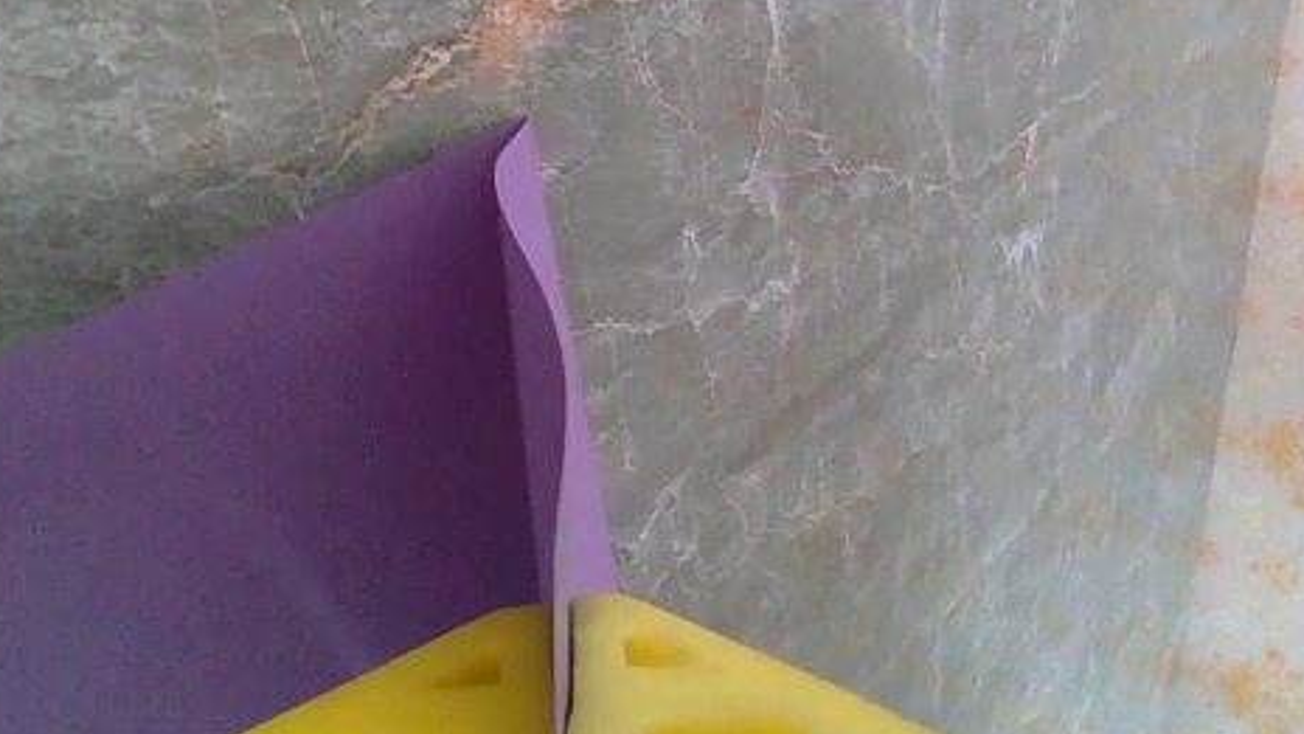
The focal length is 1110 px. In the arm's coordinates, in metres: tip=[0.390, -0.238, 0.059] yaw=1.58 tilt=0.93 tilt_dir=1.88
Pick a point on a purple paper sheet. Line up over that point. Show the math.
Purple paper sheet: at (167, 468)
Going straight down, the gripper lands at: (292, 523)
Offset right in the image: about -0.013 m
Offset up in the image: about 0.011 m
Image right, in the arm's axes = (cos(yaw), sin(yaw)) = (cos(1.58), sin(1.58)) = (-0.009, 1.000)
Image up, in the arm's axes = (-sin(yaw), cos(yaw)) = (-1.000, -0.009)
Move = offset right * image right + offset up * image up = -0.013 * (-0.009, 1.000) + 0.011 * (-1.000, -0.009) = (-0.011, -0.013) m
Goal = tip + move = (0.390, -0.238) + (-0.011, -0.013) = (0.379, -0.251) m
Distance to move = sqrt((-0.011)^2 + (-0.013)^2) = 0.017 m
Lined up already (within 0.02 m)? 0.017 < 0.02, so yes
